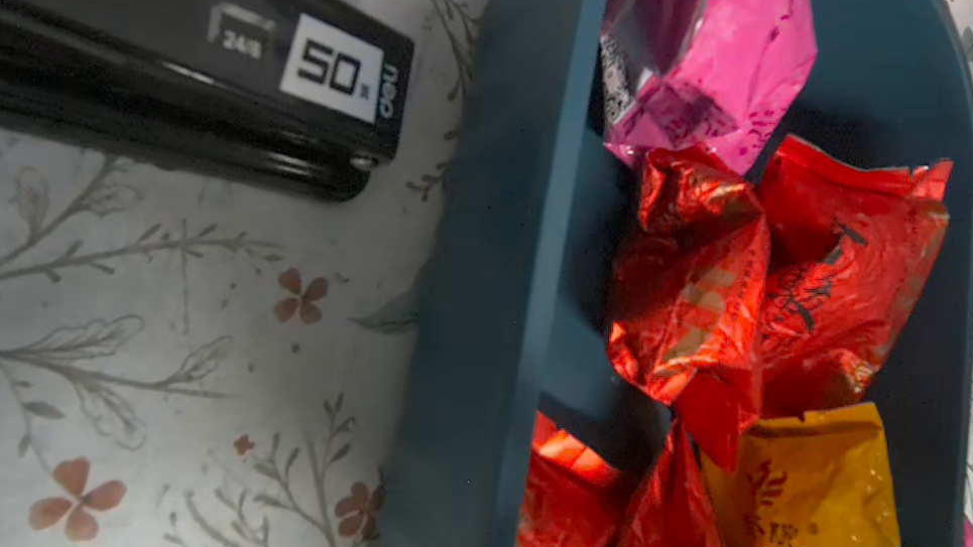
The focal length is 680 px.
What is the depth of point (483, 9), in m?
0.184
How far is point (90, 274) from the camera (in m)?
0.131
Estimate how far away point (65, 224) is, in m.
0.128
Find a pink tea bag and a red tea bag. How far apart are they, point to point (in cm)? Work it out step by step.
Pink tea bag: at (708, 46), depth ≈ 12.6 cm
Red tea bag: at (688, 273), depth ≈ 16.8 cm
Difference in the image plane ≈ 4.2 cm
Depth difference = 16.8 − 12.6 = 4.2 cm
Total distance = √(difference in the image plane² + depth difference²) = √(4.2² + 4.2²) = 5.9 cm
